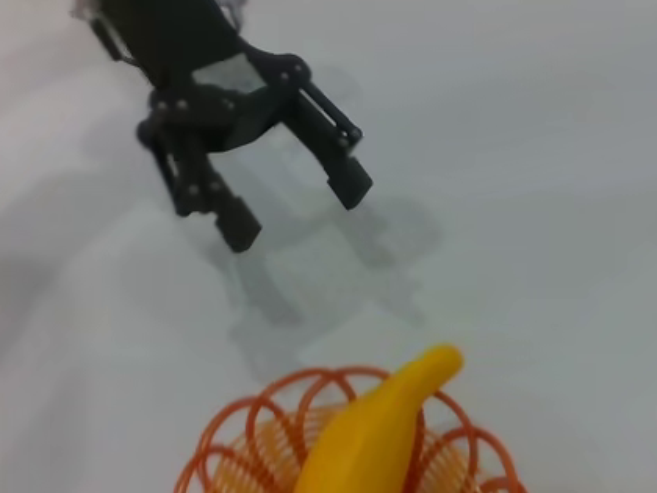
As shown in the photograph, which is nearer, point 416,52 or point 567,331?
point 567,331

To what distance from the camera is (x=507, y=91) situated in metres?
0.627

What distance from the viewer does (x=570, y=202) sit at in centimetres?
53.2

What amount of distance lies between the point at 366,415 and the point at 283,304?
0.448ft

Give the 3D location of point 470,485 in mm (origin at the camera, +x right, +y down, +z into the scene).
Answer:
(52, 87, 346)

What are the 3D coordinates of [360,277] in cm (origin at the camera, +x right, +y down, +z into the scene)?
(1.7, 1.6, 48.9)

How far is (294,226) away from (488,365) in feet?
0.473

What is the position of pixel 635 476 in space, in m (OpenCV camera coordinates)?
(0.123, 0.092, 0.385)

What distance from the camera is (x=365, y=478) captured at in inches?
12.82

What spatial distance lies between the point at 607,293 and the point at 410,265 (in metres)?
0.097

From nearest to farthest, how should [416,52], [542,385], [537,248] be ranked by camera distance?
1. [542,385]
2. [537,248]
3. [416,52]

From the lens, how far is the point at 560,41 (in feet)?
2.213

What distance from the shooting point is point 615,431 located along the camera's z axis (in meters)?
0.404

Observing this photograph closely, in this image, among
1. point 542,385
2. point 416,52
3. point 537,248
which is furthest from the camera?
point 416,52

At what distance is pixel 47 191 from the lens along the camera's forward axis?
22.22 inches

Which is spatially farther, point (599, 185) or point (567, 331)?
point (599, 185)

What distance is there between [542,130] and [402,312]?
0.603 ft

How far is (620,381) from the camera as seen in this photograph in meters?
0.426

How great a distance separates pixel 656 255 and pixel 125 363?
0.890 feet

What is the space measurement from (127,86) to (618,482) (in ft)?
1.407

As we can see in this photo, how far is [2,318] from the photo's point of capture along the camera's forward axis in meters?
0.477

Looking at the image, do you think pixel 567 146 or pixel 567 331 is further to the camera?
pixel 567 146

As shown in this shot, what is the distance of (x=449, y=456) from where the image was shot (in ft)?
1.177
